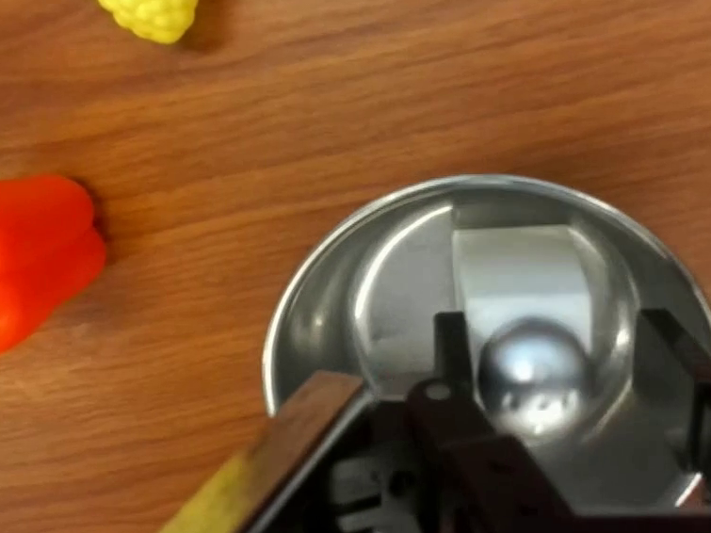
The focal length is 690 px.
i need the depth for the bowl located at (x=320, y=320)

Approx. 20.8 centimeters.

Can you tell how far the shaker located at (x=527, y=274) is from the camera?

Approx. 16.8 centimeters.

does the camera sit more than 10 centimeters from point (x=708, y=203)

Yes.

Distance, the shaker located at (x=527, y=274) to the bowl located at (x=320, y=320)?

Approx. 6.8 centimeters.

Estimate depth: point (x=639, y=380).

Approx. 17.0 centimeters.

How far does the camera sit from point (x=254, y=78)?

Approx. 20.9 centimeters.

How far off is point (x=369, y=3) from whoever took this picture?

Approx. 19.5 centimeters.

